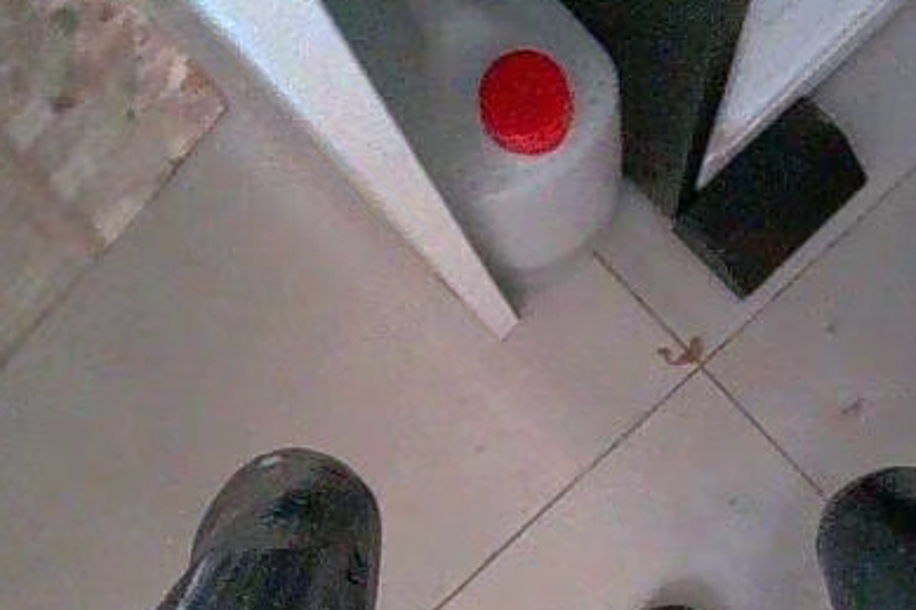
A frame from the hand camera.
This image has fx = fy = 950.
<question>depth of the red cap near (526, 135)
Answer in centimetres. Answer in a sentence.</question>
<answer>Measured from the camera, the red cap near (526, 135) is 44.9 centimetres away.</answer>
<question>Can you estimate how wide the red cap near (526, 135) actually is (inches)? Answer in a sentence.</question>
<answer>In reality, the red cap near (526, 135) is 1.7 inches wide.</answer>
